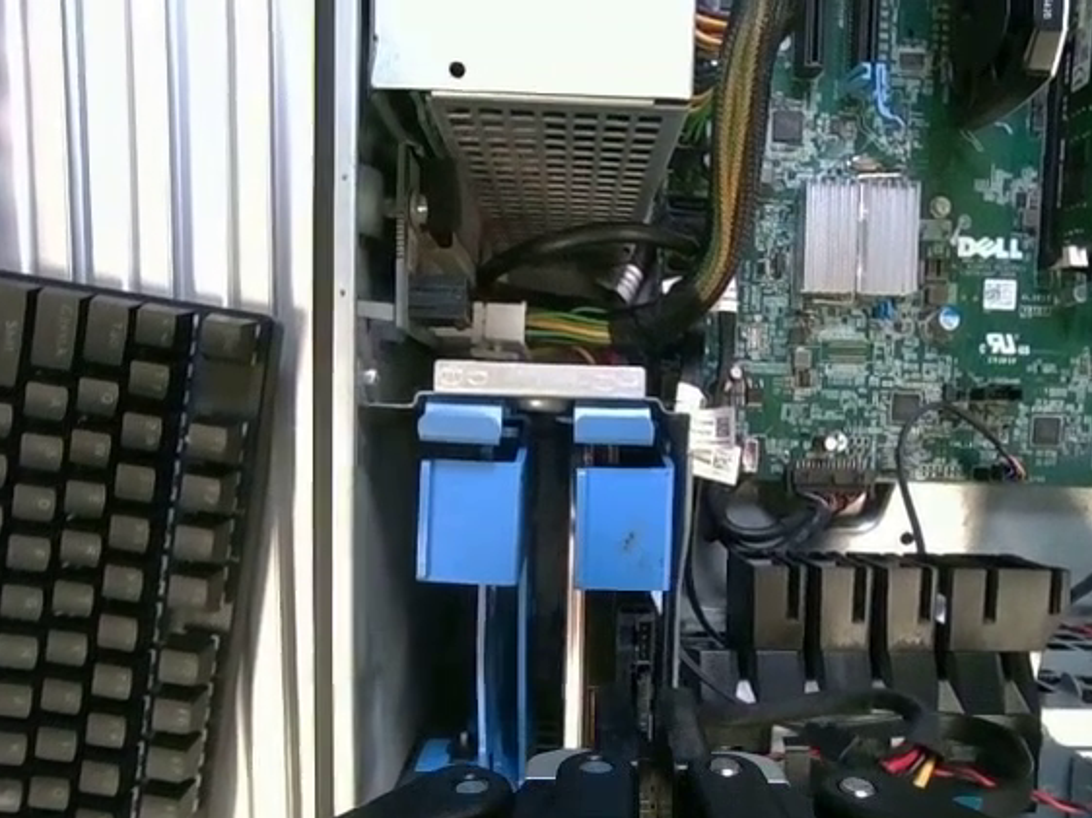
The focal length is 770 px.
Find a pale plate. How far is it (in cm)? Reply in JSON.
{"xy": [541, 379], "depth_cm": 16.2}
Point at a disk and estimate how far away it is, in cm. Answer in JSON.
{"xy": [622, 515], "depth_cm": 16.3}
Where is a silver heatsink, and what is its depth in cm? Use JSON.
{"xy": [859, 234], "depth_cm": 28.9}
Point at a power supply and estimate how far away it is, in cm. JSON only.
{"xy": [548, 117], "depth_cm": 15.8}
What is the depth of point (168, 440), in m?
0.287
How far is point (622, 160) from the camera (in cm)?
18.2
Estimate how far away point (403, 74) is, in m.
0.147
